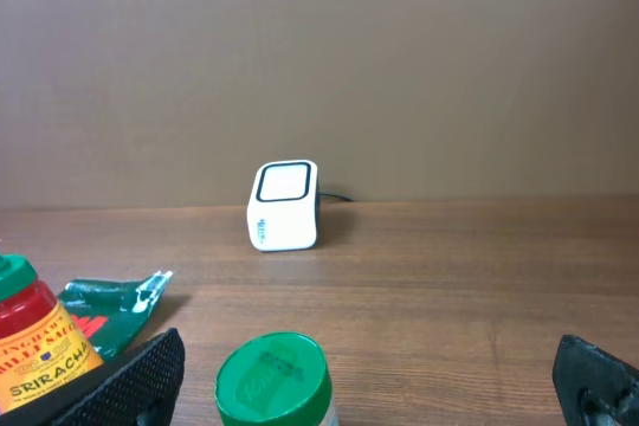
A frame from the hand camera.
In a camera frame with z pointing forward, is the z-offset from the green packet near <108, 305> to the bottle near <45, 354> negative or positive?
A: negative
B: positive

A

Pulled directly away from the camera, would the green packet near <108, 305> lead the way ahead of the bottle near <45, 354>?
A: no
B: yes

B

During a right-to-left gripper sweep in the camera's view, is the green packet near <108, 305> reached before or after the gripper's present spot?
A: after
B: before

A

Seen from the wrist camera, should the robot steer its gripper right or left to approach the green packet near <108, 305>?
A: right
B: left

B

